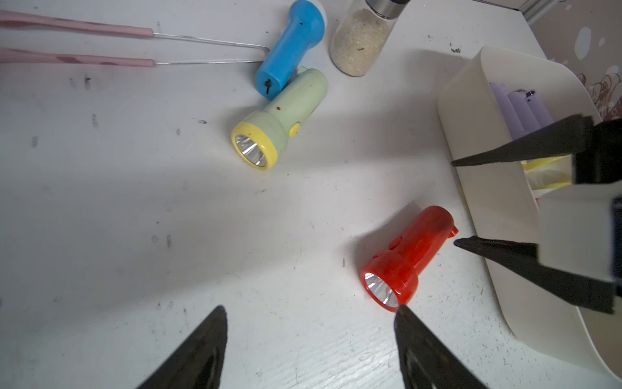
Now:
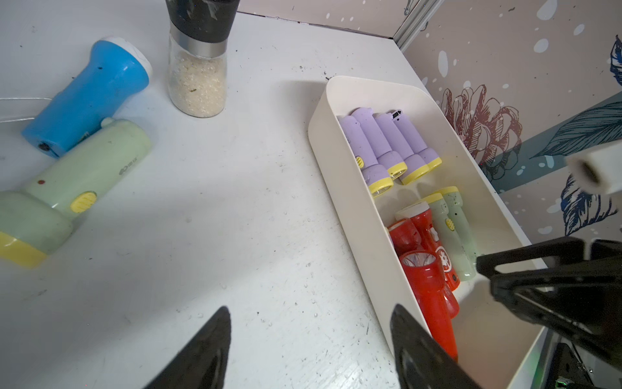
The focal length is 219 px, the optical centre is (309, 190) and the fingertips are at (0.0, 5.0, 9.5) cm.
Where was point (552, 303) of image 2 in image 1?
out of view
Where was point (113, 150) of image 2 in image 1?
[311, 92]
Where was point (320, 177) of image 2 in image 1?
[446, 146]
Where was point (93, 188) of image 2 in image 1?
[300, 120]
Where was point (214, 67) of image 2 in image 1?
[382, 29]
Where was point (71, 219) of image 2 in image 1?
[286, 141]
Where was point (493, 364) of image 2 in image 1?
out of view
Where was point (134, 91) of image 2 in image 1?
[311, 46]
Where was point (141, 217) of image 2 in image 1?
[315, 152]
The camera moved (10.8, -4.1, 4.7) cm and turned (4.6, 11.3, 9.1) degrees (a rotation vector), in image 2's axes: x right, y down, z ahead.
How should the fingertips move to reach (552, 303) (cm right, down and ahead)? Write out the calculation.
Match in image 1: out of view, so can't triangulate
Depth ≈ 16.0 cm
Right of the camera ≈ 17.9 cm
Down from the camera ≈ 7.8 cm
From the fingertips = (right, down, depth) - fingertips = (17.9, 7.8, 16.0) - (0.0, 5.0, 9.5) = (17.9, 2.8, 6.5) cm
Would the fingertips close on that exact spot? no
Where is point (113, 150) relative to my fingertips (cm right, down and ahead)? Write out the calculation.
Match in image 1: (311, 92)
Lens distortion: small
Corrected for the turn = (311, 92) rotated by (-4.6, -11.3, -9.1) degrees = (254, 115)
Disparity in x = 254 - 113 = 141 px
Pixels from centre = 254 - 309 = -55 px
Depth = (focal length · move right - pixels from centre · move ahead) / disparity = (219 · 10.8 - (-55) · 4.7) / 141 = (2365.2 - (-258.5)) / 141 = 2623.7 / 141 = 18.6 cm
Right of the camera ≈ -16.7 cm
Down from the camera ≈ -3.2 cm
From the fingertips = (right, down, depth) - fingertips = (-16.7, -3.2, 18.6) - (0.0, 5.0, 9.5) = (-16.7, -8.2, 9.1) cm
Would the fingertips close on that exact spot? no
